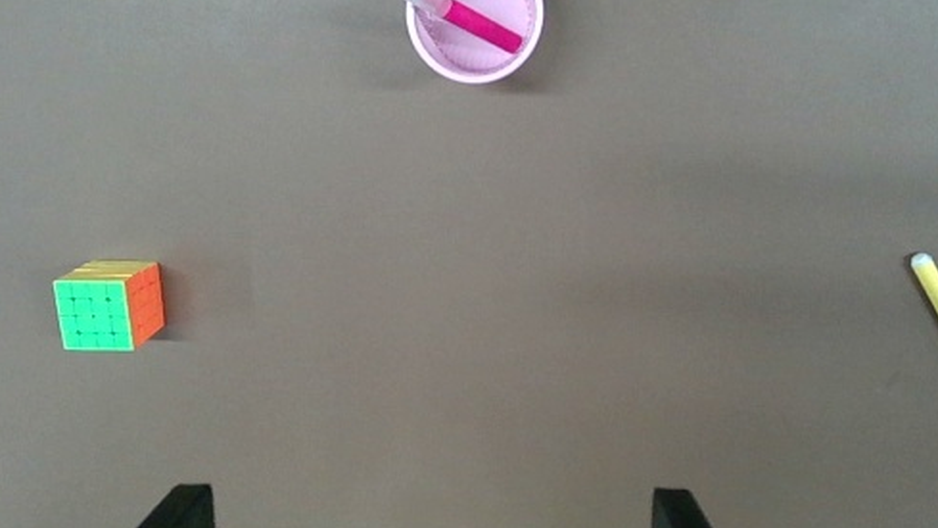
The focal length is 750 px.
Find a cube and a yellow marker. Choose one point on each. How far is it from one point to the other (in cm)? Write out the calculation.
Cube: at (110, 302), depth ≈ 58.6 cm
Yellow marker: at (927, 273), depth ≈ 60.8 cm
Gap across the image ≈ 66.2 cm
Depth gap = 60.8 - 58.6 = 2.2 cm
Straight-line distance = √(gap across the image² + depth gap²) = √(66.2² + 2.2²) = 66.2 cm
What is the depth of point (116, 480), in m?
0.697
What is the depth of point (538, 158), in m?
0.603
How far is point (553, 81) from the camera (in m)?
0.587
